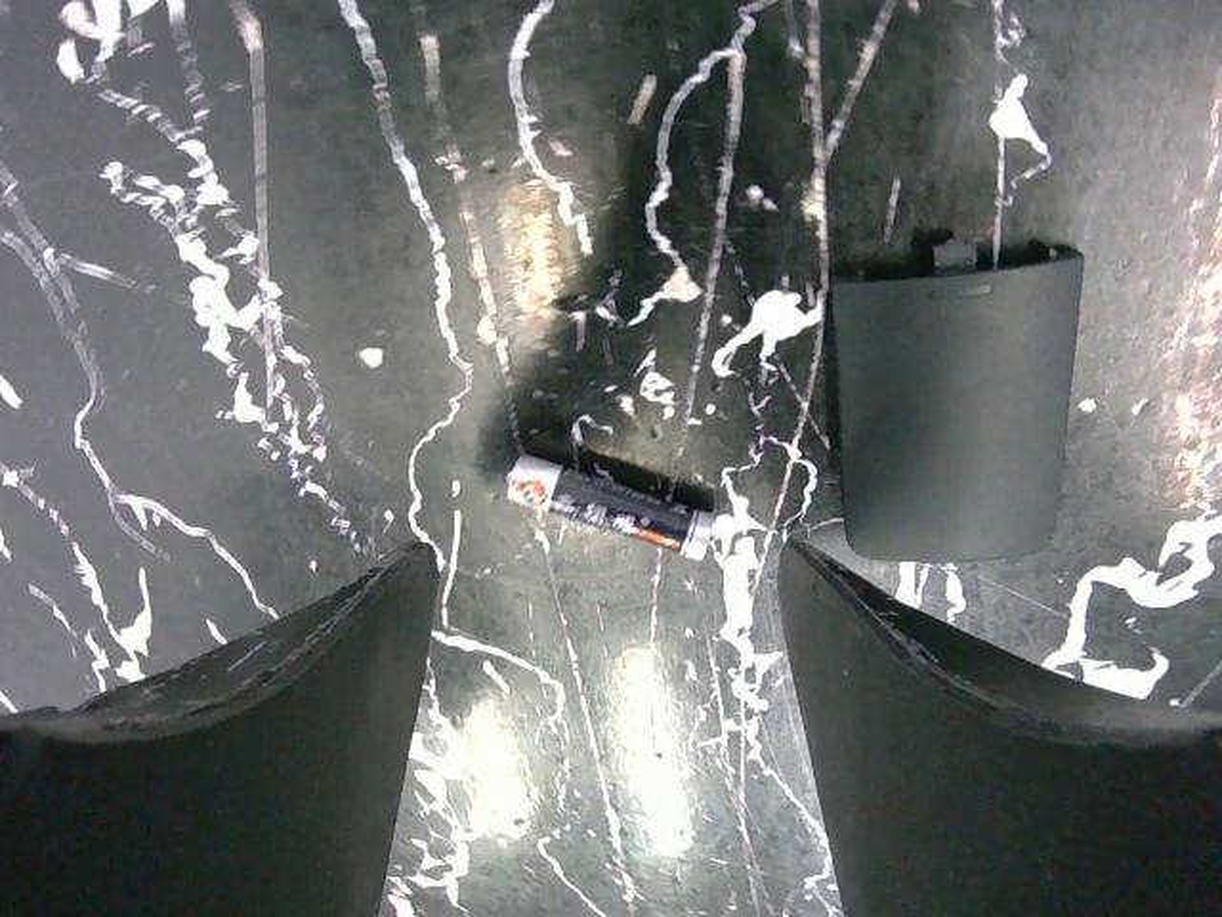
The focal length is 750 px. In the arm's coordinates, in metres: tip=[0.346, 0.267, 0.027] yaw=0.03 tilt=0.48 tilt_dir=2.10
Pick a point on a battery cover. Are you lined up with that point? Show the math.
Battery cover: at (953, 400)
Where the gripper would land: (618, 545)
Error right in the picture ≈ 0.060 m
Error up in the picture ≈ 0.035 m
Picture right, in the arm's axes = (cos(yaw), sin(yaw)) = (cos(0.03), sin(0.03)) = (1.000, 0.030)
Picture up, in the arm's axes = (-sin(yaw), cos(yaw)) = (-0.030, 1.000)
Move = error right × picture right + error up × picture up = 0.060 × (1.000, 0.030) + 0.035 × (-0.030, 1.000) = (0.059, 0.037) m
Target = tip + move = (0.346, 0.267) + (0.059, 0.037) = (0.405, 0.304) m
Distance to move = √(0.059² + 0.037²) = 0.070 m
Lined up (within 0.02 m)? 0.070 ≥ 0.02, so no
